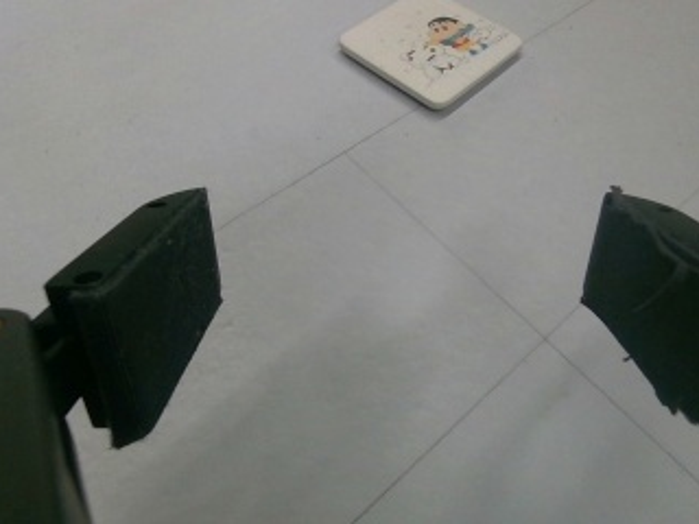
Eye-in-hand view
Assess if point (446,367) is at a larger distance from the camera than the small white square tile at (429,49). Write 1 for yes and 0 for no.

0

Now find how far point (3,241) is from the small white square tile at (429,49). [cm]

Roughly 16.6 cm in a straight line.

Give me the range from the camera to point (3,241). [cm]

I'd estimate 15.3 cm.

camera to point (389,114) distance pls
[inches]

7.1 in or so.

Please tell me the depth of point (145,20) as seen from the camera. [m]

Its depth is about 0.210 m.

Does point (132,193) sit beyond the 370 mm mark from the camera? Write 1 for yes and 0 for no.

0

